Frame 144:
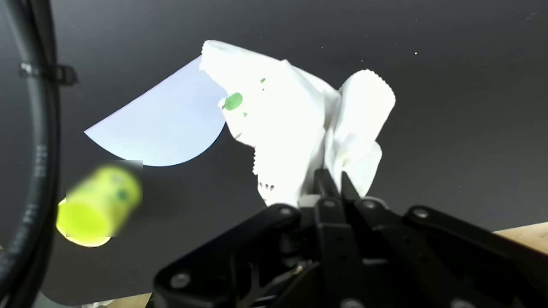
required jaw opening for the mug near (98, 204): 9.1 centimetres
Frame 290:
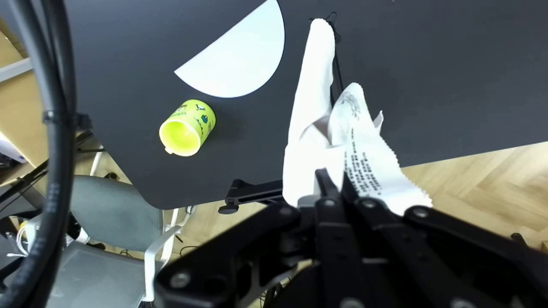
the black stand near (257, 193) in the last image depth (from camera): 55.1 centimetres
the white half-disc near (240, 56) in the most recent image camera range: 60.8 centimetres
